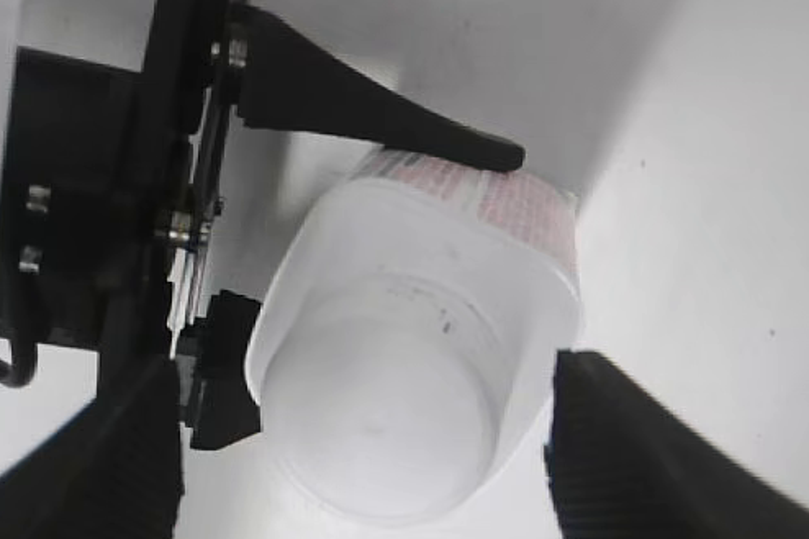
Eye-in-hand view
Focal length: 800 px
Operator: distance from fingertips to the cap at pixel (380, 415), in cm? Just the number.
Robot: 0.3
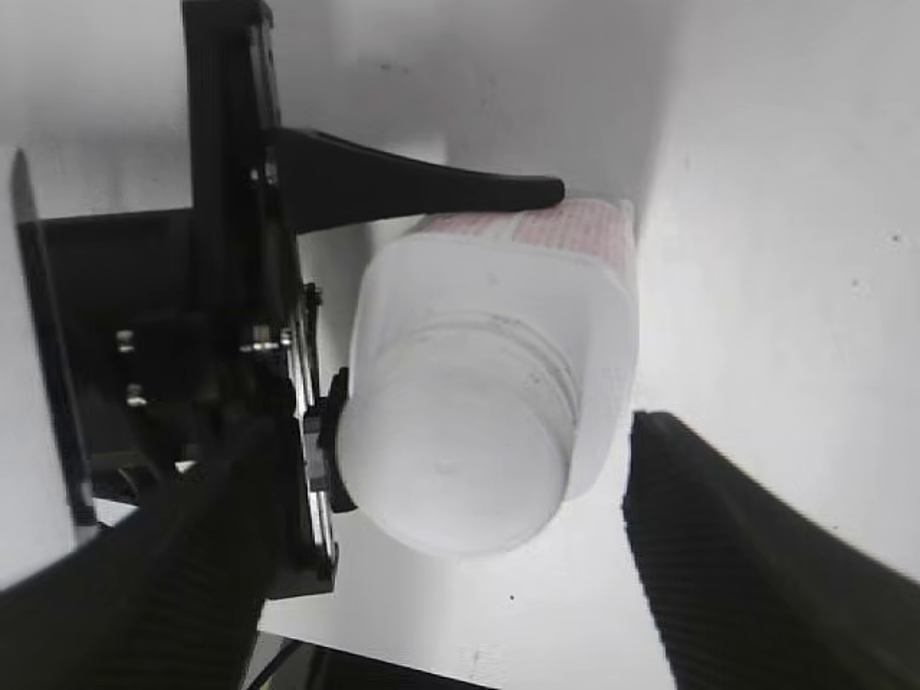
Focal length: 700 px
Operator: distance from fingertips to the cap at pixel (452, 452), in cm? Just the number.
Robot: 1.2
